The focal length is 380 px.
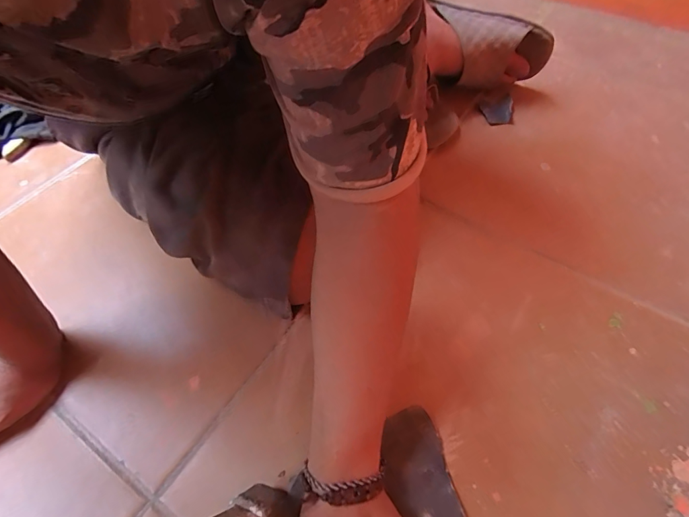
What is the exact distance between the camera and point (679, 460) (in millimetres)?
305

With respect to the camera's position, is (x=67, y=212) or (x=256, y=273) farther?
(x=67, y=212)

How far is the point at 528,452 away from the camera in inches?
12.48

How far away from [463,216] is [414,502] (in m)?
0.30

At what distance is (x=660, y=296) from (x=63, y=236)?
0.69 meters

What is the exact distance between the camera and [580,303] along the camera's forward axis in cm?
38.9

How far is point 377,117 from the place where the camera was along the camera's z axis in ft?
0.64

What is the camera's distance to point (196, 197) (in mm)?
350

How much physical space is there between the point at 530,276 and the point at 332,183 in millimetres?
287

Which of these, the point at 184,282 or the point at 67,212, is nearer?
the point at 184,282

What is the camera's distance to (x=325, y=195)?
0.24m

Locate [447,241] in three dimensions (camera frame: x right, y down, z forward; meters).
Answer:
(0.119, -0.020, 0.429)

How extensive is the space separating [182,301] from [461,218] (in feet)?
1.10

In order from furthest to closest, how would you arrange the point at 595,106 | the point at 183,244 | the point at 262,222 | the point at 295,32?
1. the point at 595,106
2. the point at 183,244
3. the point at 262,222
4. the point at 295,32

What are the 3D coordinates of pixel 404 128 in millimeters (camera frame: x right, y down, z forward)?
(34, -73, 209)

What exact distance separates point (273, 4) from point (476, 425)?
341mm

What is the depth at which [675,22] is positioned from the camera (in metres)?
0.74

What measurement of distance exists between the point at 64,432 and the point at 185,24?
1.404 ft

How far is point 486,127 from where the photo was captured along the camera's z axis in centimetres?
54.2

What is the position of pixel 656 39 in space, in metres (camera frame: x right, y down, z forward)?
(0.561, -0.394, 0.643)

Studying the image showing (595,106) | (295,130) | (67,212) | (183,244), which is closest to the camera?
(295,130)

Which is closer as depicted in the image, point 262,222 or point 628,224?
point 262,222

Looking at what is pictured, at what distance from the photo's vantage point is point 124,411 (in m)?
0.37
